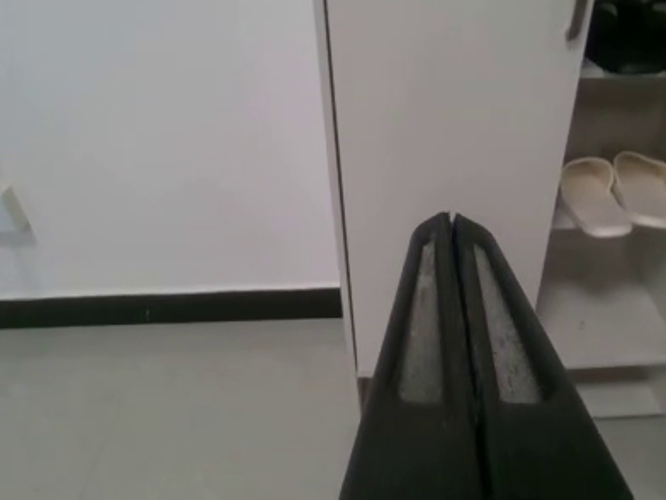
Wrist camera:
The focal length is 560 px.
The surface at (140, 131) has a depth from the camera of 94.3 cm.
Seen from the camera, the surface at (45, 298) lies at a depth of 115.7 cm.
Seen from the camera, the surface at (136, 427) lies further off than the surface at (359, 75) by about 45.1 cm.
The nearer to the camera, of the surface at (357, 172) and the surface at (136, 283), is the surface at (357, 172).
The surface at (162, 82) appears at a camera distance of 89.1 cm.
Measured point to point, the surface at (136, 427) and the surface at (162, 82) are 58.3 cm apart.
